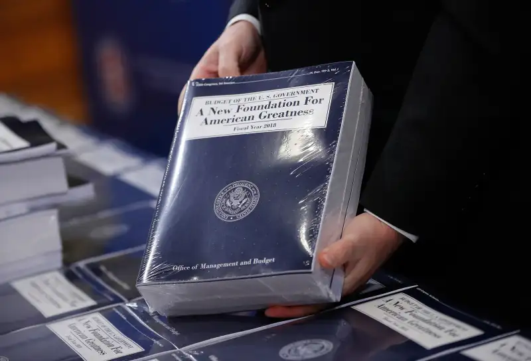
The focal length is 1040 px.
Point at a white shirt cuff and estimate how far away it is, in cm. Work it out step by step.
Pixel: (395, 228)
Endpoints: (363, 210), (416, 240)
Span in pixels = sqrt((416 - 363)^2 + (240 - 210)^2) = 61 px
Physical span: about 7.9 cm
Depth = focal length * physical span / span in pixels = 1040 * 7.9 / 61 = 134.7 cm
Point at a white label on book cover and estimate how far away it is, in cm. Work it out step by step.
Pixel: (259, 112)
Endpoints: (186, 121), (330, 101)
Span in pixels = sqrt((330 - 186)^2 + (121 - 101)^2) = 145 px
Physical span: about 19.3 cm
Depth = focal length * physical span / span in pixels = 1040 * 19.3 / 145 = 138.4 cm
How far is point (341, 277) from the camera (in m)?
1.295
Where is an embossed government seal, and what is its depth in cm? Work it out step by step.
Pixel: (236, 200)
Endpoints: (216, 215), (257, 186)
Span in pixels = sqrt((257 - 216)^2 + (215 - 186)^2) = 50 px
Physical span: about 6.3 cm
Depth = focal length * physical span / span in pixels = 1040 * 6.3 / 50 = 131.0 cm
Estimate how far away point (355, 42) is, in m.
1.533
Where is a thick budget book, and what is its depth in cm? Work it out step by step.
Pixel: (257, 191)
Endpoints: (179, 314), (334, 64)
Span in pixels = sqrt((334 - 179)^2 + (314 - 64)^2) = 294 px
Physical span: about 37.2 cm
Depth = focal length * physical span / span in pixels = 1040 * 37.2 / 294 = 131.6 cm
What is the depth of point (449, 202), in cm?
132.0
